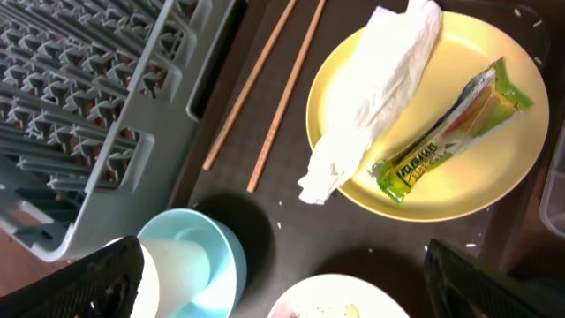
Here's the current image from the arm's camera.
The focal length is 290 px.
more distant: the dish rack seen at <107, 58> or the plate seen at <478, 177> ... The dish rack
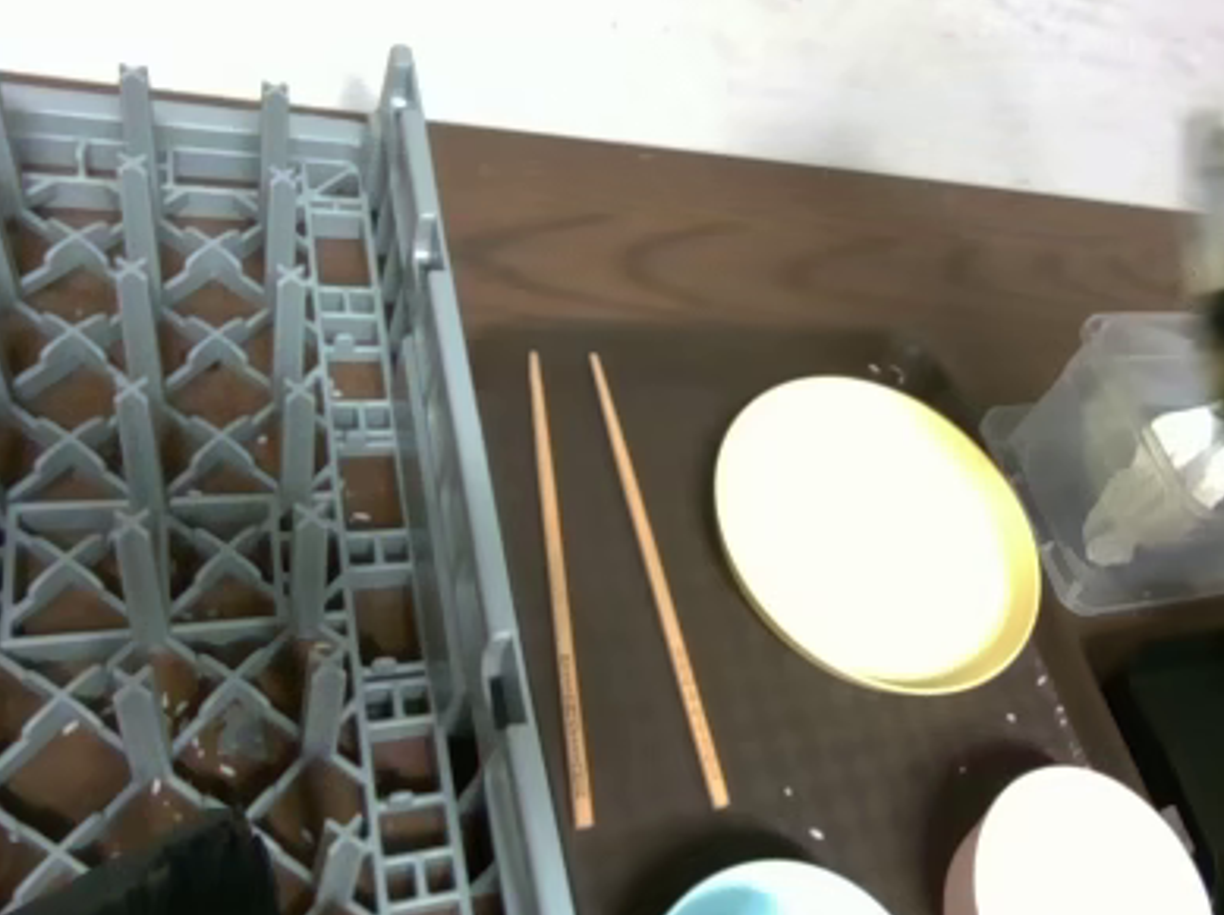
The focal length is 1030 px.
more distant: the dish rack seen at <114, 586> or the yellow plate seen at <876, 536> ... The yellow plate
